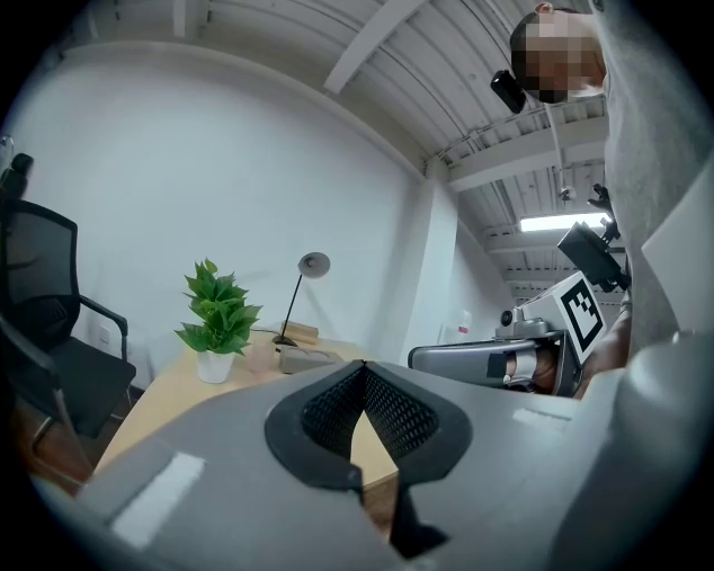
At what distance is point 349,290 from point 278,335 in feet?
1.968

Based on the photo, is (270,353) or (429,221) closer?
(270,353)

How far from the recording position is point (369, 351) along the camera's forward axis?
1.397m

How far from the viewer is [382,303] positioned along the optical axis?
1455 millimetres

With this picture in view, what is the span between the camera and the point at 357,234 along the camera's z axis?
1.289 m

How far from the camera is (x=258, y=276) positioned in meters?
0.934

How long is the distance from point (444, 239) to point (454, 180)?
2.397 ft

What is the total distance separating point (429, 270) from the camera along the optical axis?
145.1 centimetres

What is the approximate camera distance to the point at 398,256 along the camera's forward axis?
5.037ft

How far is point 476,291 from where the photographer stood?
2658 mm

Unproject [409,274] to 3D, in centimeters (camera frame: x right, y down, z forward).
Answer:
(46.8, -10.1, 147.3)

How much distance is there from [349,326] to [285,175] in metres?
1.170

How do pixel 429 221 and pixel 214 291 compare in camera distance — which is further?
pixel 429 221

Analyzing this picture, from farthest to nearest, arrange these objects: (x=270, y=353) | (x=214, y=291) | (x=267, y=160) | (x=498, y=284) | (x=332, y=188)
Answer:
(x=498, y=284) > (x=332, y=188) > (x=267, y=160) > (x=270, y=353) > (x=214, y=291)

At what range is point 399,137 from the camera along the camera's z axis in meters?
1.356

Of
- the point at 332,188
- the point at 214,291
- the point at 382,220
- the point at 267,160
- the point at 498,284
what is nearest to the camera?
the point at 214,291

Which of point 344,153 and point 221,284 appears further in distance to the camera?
point 344,153

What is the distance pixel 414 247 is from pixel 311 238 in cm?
94.1

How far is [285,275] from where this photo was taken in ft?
3.354

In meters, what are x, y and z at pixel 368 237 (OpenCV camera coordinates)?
(0.096, -0.396, 1.348)

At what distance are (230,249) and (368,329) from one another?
3.762 ft

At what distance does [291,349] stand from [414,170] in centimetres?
192.4

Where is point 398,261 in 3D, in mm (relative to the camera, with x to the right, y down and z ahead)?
(382, -221, 1539)
